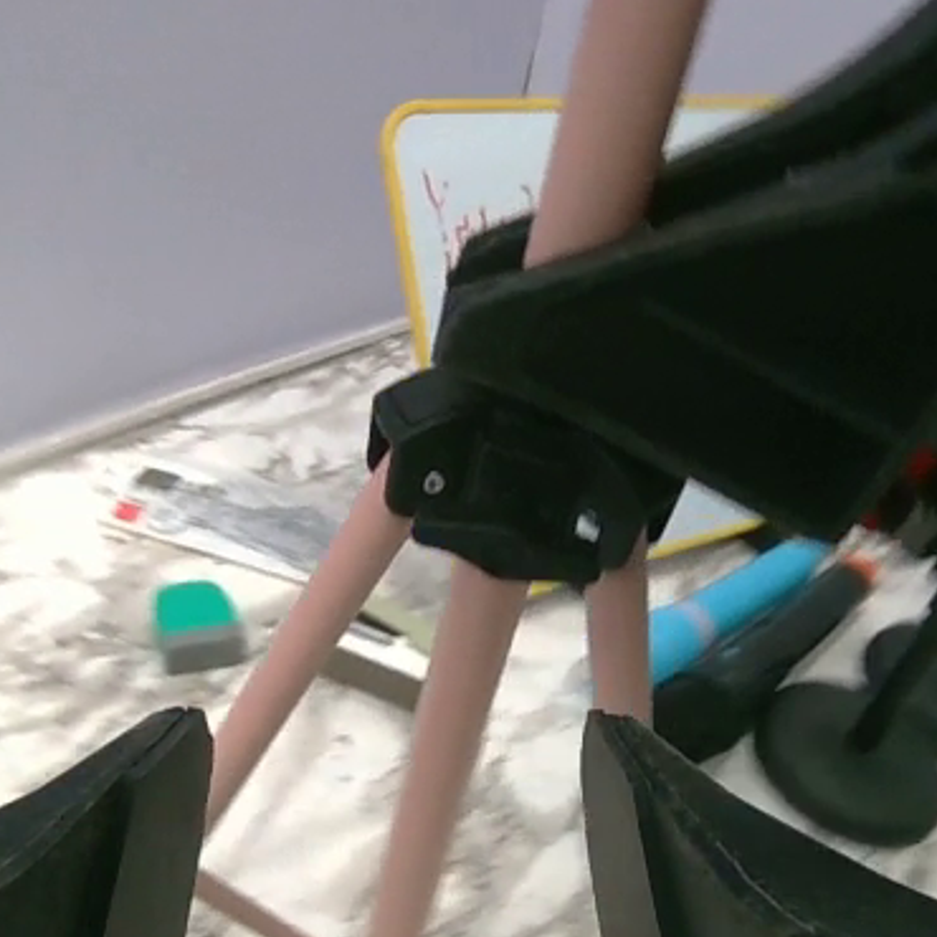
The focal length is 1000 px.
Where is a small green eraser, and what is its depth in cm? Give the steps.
Pixel: (196, 619)
Edge pixels: (155, 634), (237, 617)
Size in the image = √((237 - 155)² + (634 - 617)²) = 84 px
True size ≈ 4.4 cm
Distance = focal length × true size / size in the image = 1000 × 4.4 / 84 = 52.4 cm
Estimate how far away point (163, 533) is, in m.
0.606
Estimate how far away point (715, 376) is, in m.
0.171
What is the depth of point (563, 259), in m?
0.168
